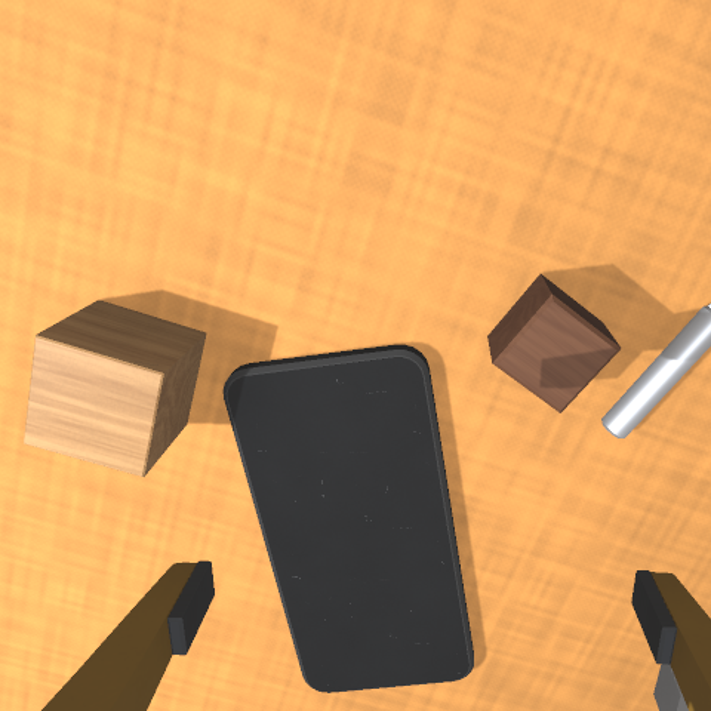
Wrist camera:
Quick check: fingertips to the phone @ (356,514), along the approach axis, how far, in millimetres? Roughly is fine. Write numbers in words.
one hundred two millimetres
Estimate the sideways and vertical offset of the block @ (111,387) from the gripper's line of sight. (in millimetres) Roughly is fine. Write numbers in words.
left: ninety millimetres and up: seven millimetres
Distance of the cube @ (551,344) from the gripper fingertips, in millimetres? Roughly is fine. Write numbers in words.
ninety millimetres
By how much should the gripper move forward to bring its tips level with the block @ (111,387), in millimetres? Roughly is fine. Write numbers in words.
seventy-four millimetres
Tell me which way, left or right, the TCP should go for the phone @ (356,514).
left
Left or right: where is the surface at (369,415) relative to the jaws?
left
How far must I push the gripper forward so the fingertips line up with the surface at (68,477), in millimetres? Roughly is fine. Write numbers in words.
one hundred twelve millimetres
